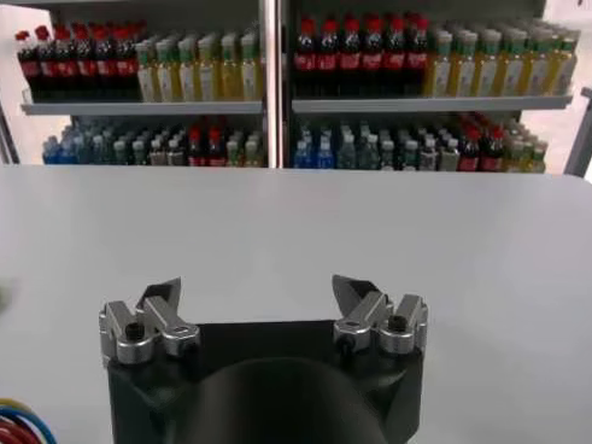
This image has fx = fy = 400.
- sensor-to-point at [216, 311] distance: 0.340 metres
- sensor-to-point at [369, 58] distance: 1.300 metres
- sensor-to-point at [176, 104] distance: 1.343 metres
- sensor-to-point at [336, 243] distance: 0.438 metres
